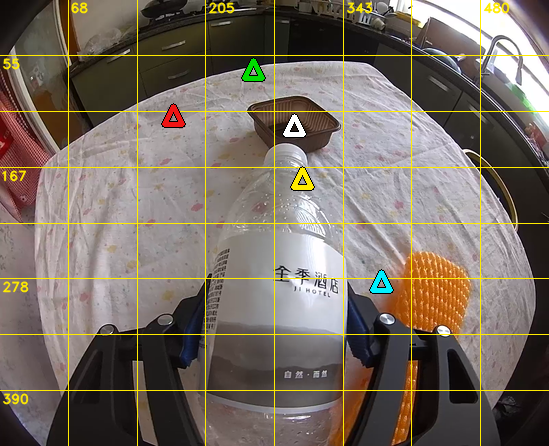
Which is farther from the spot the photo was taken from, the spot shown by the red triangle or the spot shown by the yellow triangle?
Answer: the spot shown by the red triangle
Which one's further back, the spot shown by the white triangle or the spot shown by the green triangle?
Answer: the spot shown by the green triangle
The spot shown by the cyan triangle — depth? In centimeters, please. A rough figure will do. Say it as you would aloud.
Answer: thirteen centimetres
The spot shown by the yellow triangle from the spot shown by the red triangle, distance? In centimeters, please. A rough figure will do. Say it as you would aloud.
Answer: nineteen centimetres
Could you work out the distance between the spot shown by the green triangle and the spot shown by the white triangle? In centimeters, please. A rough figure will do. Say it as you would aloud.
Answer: thirteen centimetres
